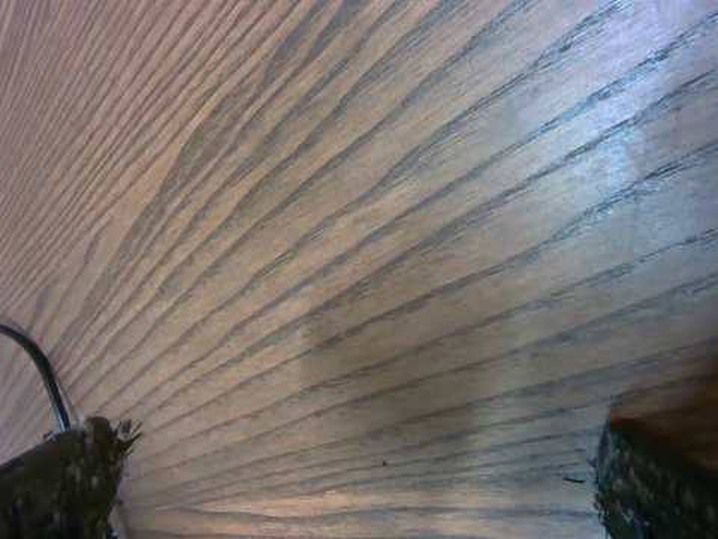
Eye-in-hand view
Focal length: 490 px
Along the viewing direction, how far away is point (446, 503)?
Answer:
5 inches
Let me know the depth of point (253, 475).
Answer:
7 inches
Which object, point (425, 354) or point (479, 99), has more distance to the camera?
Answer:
Point (425, 354)
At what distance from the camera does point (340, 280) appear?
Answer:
5 inches
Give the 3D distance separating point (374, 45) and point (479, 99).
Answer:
1 inch
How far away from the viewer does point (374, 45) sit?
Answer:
4 inches
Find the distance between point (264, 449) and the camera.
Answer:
6 inches
